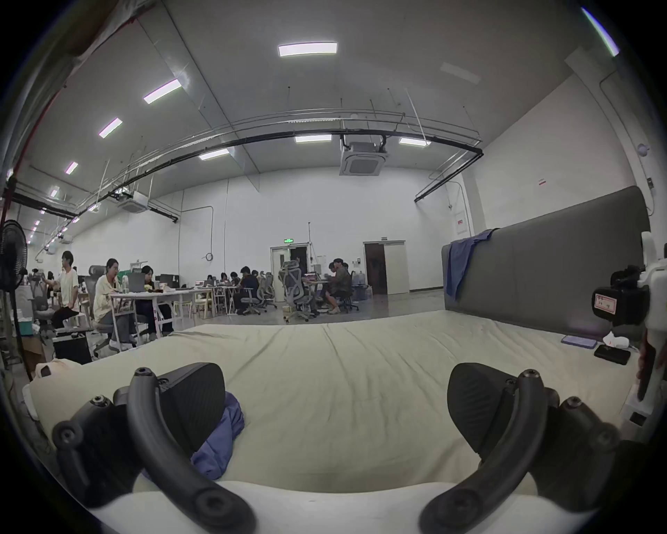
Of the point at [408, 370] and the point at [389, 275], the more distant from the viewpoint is the point at [389, 275].
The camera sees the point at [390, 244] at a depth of 7.54 meters.
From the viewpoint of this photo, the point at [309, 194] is 7.48 meters away.
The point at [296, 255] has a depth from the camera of 7.31 meters.
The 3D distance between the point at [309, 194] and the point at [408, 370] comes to 7.72 meters.
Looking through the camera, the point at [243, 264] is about 7.17 meters away.
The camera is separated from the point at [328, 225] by 7.44 meters.
